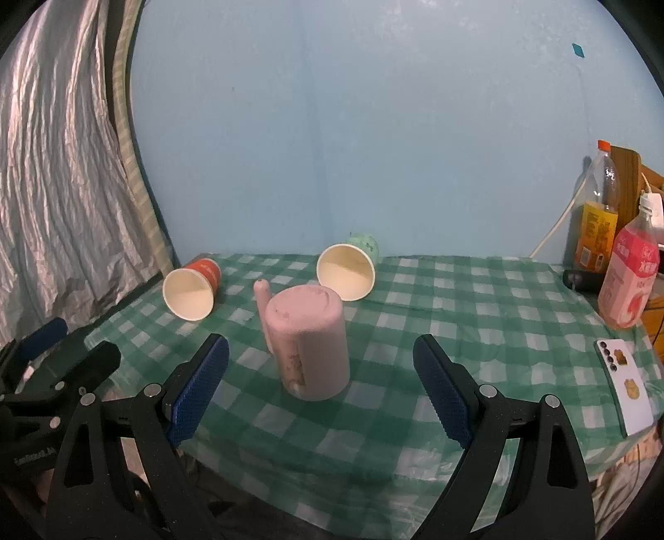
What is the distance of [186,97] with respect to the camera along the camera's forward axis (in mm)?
452

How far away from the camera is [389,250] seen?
1.611 ft

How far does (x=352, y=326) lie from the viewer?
1.059 feet

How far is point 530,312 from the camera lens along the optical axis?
27.7 centimetres

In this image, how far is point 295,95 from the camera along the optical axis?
0.398 m

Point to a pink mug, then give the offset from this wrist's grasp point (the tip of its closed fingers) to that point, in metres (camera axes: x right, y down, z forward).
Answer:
[309,341], offset (-0.011, 0.018, 0.064)

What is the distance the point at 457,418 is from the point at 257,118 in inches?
21.42

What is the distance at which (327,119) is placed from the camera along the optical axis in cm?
40.6

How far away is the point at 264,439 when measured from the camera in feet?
0.623

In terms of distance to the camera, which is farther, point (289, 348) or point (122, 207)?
point (122, 207)

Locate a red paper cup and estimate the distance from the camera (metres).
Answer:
(192,293), 0.387 metres

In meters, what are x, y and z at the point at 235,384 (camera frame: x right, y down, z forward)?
(-0.095, 0.124, 0.252)

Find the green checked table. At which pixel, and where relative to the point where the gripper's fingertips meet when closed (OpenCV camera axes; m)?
[457, 316], offset (0.180, 0.025, 0.179)

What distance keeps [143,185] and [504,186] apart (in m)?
0.855

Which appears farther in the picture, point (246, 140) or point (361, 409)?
point (246, 140)

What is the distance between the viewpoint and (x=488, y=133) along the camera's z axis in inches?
12.80

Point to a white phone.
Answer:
(625, 384)

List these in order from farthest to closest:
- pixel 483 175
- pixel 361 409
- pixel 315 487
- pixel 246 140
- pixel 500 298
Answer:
1. pixel 246 140
2. pixel 483 175
3. pixel 500 298
4. pixel 361 409
5. pixel 315 487

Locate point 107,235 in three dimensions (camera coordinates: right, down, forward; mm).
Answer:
(-581, -95, 508)

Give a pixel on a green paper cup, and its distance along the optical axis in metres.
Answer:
[349,272], 0.406 metres

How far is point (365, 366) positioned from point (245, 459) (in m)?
0.156

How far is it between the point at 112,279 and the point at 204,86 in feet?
1.776
